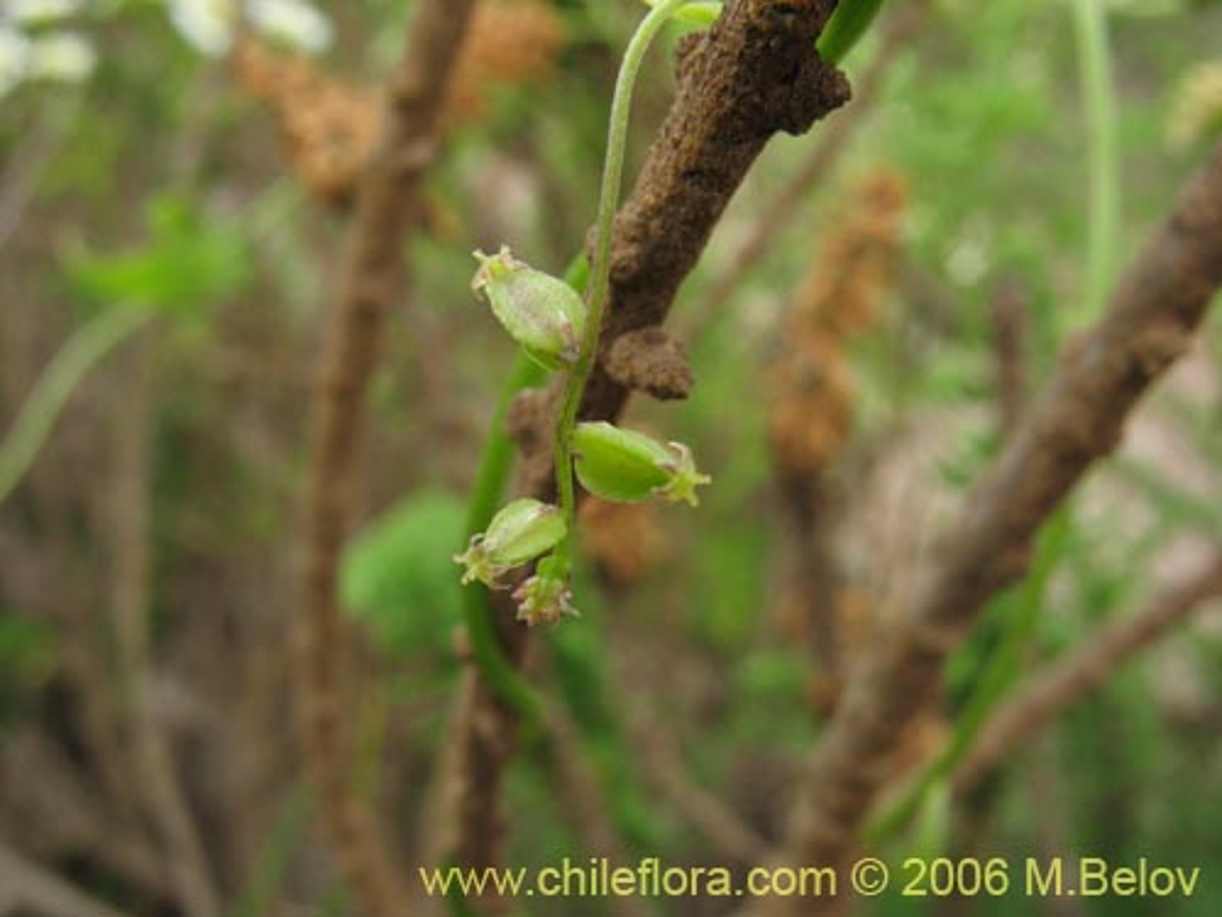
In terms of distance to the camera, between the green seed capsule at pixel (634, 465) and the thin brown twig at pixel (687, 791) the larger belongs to the thin brown twig.
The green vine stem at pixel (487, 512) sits 13.3 centimetres from the camera.
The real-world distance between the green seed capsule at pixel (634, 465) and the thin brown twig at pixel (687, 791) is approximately 13.2 centimetres.
